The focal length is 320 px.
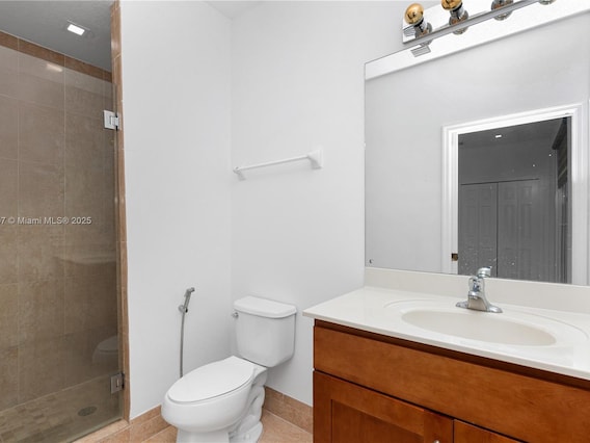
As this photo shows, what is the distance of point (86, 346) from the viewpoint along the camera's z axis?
163 cm

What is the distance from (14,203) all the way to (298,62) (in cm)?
158

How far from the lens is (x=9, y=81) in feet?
4.79

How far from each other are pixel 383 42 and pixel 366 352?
1.36 m

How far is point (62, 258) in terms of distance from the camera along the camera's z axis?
1.59 m

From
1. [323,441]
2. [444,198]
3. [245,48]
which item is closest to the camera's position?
[323,441]

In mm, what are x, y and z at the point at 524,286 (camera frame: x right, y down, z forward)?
(842, 239, 1192)

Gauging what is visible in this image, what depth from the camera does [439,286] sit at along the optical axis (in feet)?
4.47

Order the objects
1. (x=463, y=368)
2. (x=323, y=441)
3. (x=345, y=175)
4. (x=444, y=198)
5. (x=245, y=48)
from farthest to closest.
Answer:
(x=245, y=48), (x=345, y=175), (x=444, y=198), (x=323, y=441), (x=463, y=368)

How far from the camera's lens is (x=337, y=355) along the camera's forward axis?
108 centimetres

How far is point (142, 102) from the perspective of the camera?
5.56 feet

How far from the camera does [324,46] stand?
5.56 ft

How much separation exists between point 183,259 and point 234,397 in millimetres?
815

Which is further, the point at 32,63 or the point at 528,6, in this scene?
the point at 32,63

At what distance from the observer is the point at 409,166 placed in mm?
1470

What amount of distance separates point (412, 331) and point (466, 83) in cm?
103

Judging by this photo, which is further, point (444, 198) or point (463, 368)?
point (444, 198)

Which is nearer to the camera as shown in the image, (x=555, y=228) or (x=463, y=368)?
(x=463, y=368)

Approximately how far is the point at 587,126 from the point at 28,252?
7.76 feet

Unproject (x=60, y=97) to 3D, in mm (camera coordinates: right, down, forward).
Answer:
(-1166, -617, 1579)

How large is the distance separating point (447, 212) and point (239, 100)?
4.79ft

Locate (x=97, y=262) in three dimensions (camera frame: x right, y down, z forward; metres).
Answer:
(-1.03, 0.21, 1.66)

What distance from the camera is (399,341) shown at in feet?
3.13
